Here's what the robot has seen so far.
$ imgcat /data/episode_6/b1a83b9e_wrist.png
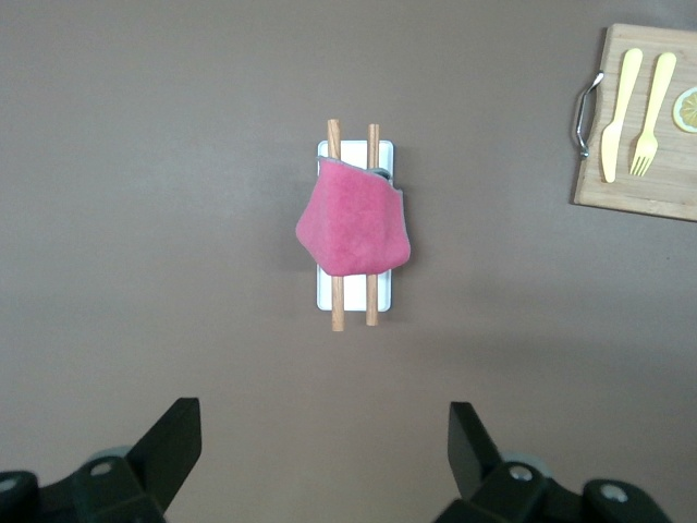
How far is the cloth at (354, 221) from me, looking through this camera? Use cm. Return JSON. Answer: {"value_cm": 48.5}
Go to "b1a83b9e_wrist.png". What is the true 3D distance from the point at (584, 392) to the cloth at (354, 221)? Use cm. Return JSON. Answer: {"value_cm": 42.9}
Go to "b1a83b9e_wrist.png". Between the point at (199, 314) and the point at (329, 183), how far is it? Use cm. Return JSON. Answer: {"value_cm": 30.5}
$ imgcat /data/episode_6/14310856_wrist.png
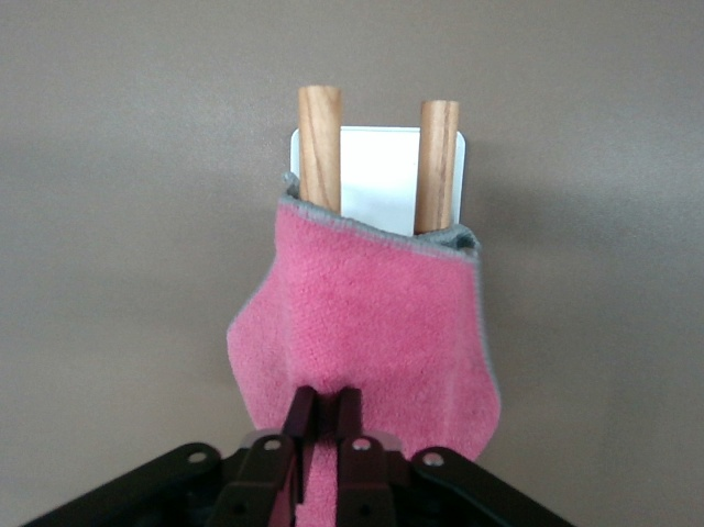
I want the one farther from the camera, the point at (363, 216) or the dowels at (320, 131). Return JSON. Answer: {"value": "point at (363, 216)"}
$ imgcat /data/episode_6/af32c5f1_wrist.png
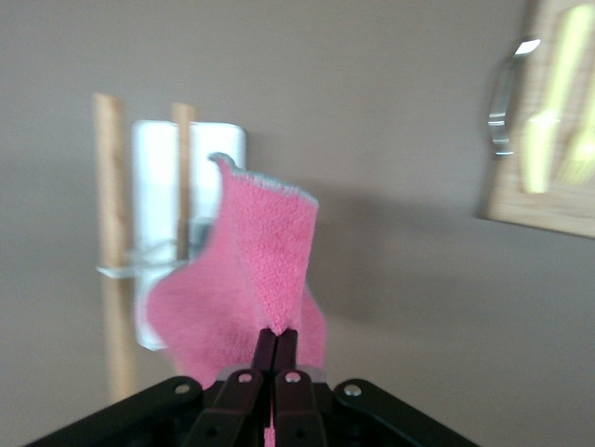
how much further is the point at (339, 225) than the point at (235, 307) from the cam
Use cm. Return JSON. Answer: {"value_cm": 20.4}
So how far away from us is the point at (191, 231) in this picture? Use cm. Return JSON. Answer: {"value_cm": 27.7}
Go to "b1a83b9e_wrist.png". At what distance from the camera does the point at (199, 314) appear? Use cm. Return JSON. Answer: {"value_cm": 63.2}
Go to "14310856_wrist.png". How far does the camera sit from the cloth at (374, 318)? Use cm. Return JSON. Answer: {"value_cm": 15.7}
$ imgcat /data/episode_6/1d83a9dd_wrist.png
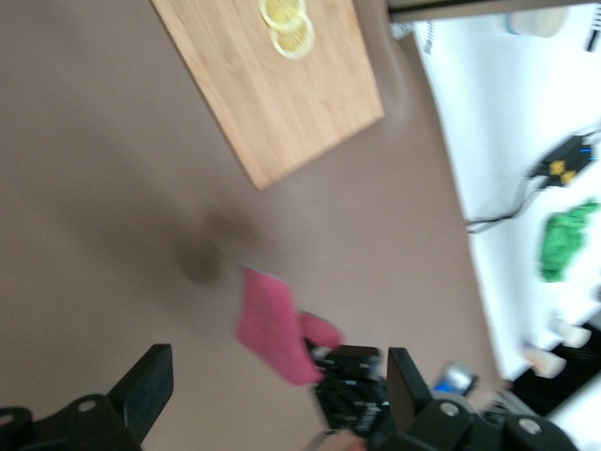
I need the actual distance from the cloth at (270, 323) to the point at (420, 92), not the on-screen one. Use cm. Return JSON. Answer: {"value_cm": 45.8}
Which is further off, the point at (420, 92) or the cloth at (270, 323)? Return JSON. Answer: {"value": "point at (420, 92)"}
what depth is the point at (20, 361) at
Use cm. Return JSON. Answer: {"value_cm": 51.6}
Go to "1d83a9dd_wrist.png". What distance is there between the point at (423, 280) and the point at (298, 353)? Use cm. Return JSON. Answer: {"value_cm": 49.1}
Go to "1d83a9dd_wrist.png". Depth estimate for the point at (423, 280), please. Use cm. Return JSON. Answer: {"value_cm": 81.2}
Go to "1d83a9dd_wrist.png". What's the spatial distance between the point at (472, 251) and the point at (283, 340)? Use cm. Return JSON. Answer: {"value_cm": 61.1}
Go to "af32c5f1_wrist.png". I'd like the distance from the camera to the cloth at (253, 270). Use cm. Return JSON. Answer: {"value_cm": 16.3}
